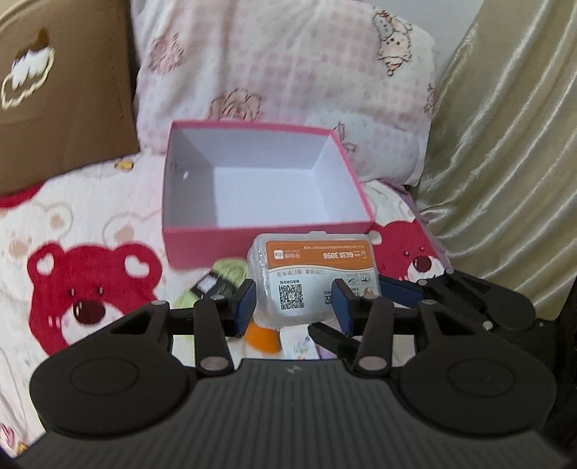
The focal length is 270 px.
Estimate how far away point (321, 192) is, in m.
0.510
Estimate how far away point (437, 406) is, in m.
0.041
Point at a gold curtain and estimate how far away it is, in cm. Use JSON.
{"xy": [505, 144], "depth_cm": 58.2}
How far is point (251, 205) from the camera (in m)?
0.454
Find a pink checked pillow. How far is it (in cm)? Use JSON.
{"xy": [289, 72], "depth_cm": 41.9}
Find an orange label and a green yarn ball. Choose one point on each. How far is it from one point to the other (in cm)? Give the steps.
Orange label: at (320, 255), depth ≈ 14.3 cm
Green yarn ball: at (224, 271), depth ≈ 30.5 cm
Difference in the image plane ≈ 10.2 cm
Depth difference = 30.5 - 14.3 = 16.2 cm
Straight-line distance = sqrt(difference in the image plane^2 + depth difference^2) = sqrt(10.2^2 + 16.2^2) = 19.1 cm
